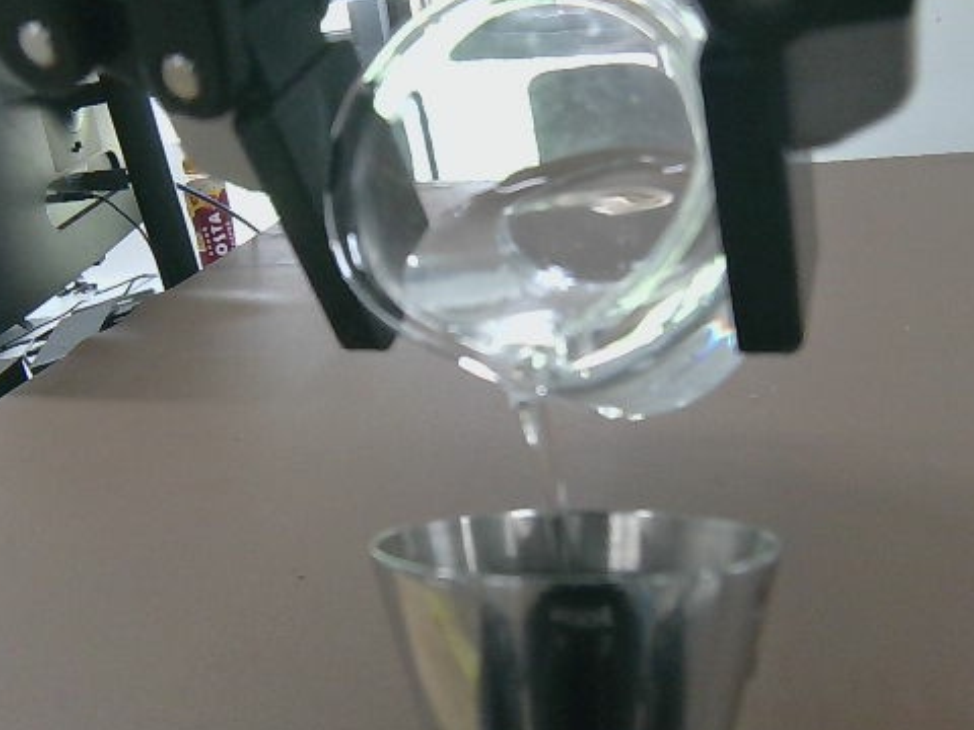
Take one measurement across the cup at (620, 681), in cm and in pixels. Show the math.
Real size ≈ 3.5 cm
Edges: (414, 681), (743, 681)
Apparent size = 743 − 414 = 329 px
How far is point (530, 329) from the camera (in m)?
0.136
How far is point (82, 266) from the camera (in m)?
0.922
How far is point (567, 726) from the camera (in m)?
0.092
